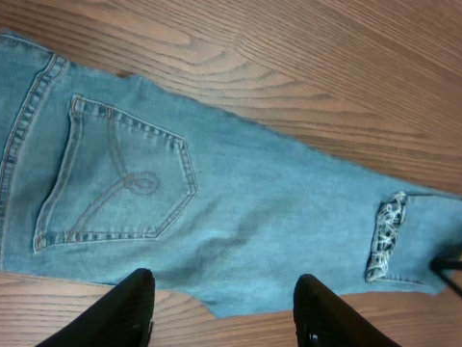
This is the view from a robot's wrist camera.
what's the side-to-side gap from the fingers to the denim 0.124 m left
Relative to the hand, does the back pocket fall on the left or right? left
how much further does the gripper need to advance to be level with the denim about 0.190 m
